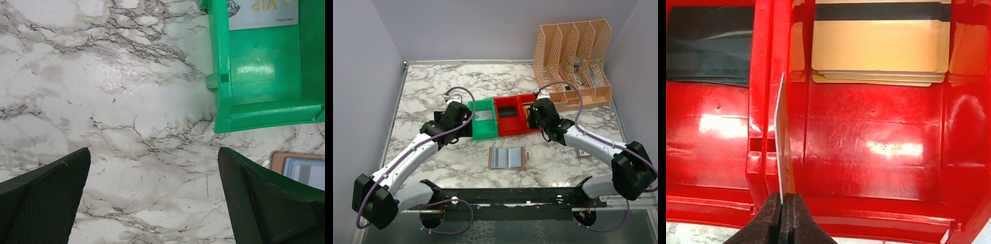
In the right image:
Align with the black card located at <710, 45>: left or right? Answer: left
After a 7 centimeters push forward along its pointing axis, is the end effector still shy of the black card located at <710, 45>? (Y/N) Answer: Y
